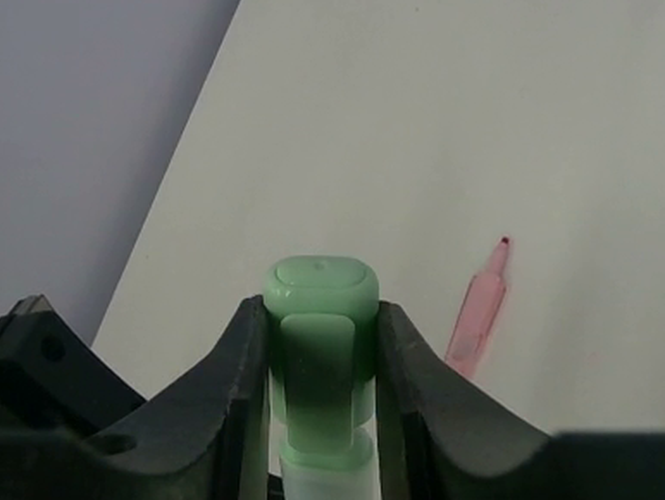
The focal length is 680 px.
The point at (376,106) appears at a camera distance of 64.1 centimeters.
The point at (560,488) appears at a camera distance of 3.8 centimeters.
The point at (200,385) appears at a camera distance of 9.7 centimeters.
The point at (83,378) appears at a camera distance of 18.8 centimeters.
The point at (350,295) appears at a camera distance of 12.8 centimeters.
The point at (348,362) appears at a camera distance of 13.2 centimeters.
